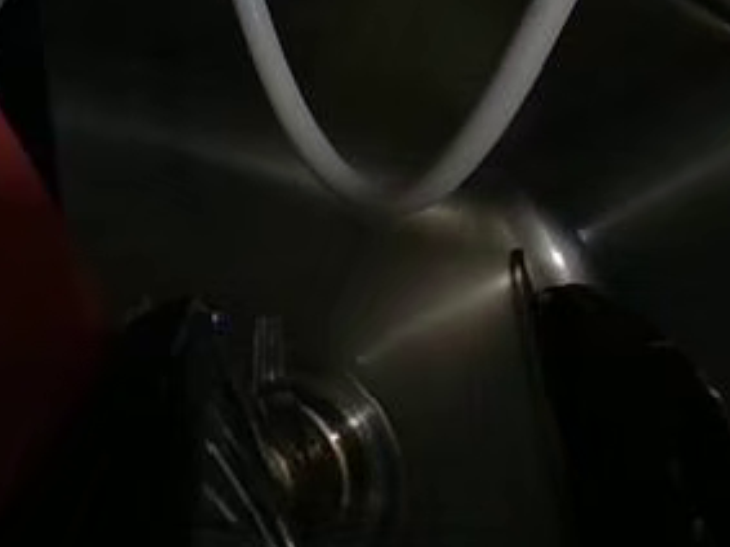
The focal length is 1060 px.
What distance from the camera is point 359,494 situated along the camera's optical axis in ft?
1.548

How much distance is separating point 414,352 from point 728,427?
0.455 m

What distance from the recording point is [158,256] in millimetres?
450

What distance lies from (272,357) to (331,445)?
1.82 inches

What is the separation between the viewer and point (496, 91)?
0.857 ft

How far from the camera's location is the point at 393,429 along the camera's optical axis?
0.506m

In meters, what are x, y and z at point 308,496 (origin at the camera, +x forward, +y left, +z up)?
(0.453, 0.025, -0.094)

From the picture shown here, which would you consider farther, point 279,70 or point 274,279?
point 274,279

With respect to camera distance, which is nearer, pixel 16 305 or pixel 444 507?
pixel 16 305

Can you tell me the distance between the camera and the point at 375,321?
20.93 inches

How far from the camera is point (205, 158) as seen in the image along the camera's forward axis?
0.477 m

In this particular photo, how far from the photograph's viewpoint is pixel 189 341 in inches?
4.04

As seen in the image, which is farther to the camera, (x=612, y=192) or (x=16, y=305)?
(x=612, y=192)

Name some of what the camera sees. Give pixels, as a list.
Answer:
- basin (287, 476)

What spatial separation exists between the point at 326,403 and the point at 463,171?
0.226m

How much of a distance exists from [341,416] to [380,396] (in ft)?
0.118

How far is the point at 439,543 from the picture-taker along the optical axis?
490 millimetres

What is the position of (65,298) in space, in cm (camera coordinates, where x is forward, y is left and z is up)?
(11.9, 3.4, -0.3)
